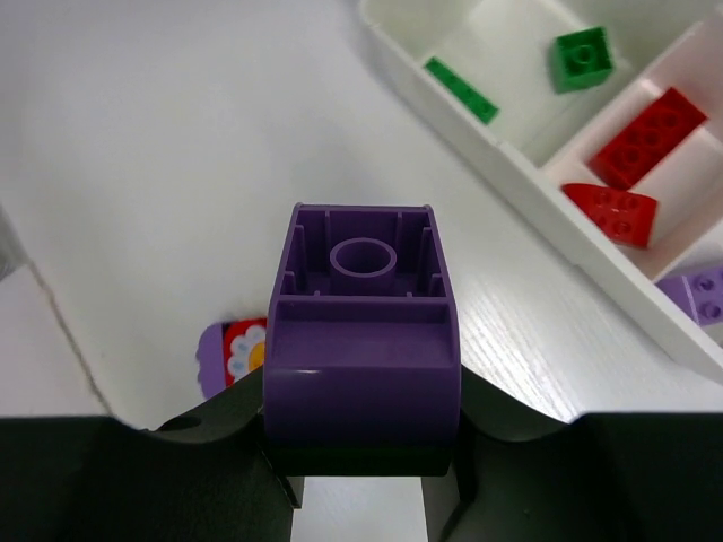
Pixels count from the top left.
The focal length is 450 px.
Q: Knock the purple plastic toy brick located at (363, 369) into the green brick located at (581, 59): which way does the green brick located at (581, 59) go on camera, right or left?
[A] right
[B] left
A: [A]
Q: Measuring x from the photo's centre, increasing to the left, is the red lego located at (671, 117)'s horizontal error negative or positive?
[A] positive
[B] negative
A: [B]
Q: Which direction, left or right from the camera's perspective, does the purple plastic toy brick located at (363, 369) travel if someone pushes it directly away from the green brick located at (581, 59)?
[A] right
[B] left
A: [B]
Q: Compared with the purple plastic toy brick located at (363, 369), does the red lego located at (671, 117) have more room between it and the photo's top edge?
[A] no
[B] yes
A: [A]
